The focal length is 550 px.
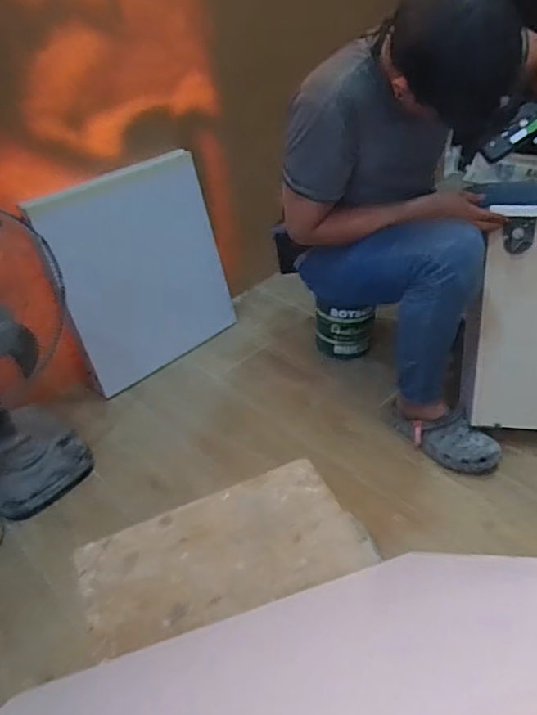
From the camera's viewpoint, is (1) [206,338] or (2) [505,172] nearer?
(1) [206,338]

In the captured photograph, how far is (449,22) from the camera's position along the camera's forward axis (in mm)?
756

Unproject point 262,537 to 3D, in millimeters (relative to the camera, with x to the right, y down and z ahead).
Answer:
(-8, 239, 725)

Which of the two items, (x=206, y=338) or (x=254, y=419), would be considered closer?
(x=254, y=419)

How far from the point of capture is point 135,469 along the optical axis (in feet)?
4.011

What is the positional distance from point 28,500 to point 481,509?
3.128 feet

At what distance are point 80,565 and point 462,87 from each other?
2.818 ft

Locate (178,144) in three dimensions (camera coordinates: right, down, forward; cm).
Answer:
(-24.3, -57.4, 147.2)

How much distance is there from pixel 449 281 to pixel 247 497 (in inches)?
20.08

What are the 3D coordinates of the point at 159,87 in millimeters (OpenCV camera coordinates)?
(-276, -684, 1383)

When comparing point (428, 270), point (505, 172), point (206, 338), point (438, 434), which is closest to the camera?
point (428, 270)

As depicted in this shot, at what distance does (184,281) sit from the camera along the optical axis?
1570 mm

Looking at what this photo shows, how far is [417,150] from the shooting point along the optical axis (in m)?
1.062

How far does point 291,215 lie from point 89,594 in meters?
0.743

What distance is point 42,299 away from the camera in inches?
46.30

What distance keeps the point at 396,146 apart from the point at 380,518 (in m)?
0.740

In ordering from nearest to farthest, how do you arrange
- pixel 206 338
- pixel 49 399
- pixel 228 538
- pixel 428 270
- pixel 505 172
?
pixel 228 538 → pixel 428 270 → pixel 49 399 → pixel 206 338 → pixel 505 172

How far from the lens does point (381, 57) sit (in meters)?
0.914

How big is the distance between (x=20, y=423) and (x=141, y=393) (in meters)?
0.298

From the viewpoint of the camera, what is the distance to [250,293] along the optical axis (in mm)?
1770

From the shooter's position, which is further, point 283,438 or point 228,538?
point 283,438

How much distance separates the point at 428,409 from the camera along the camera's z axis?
123.4 cm

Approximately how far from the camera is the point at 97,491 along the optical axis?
1201 mm
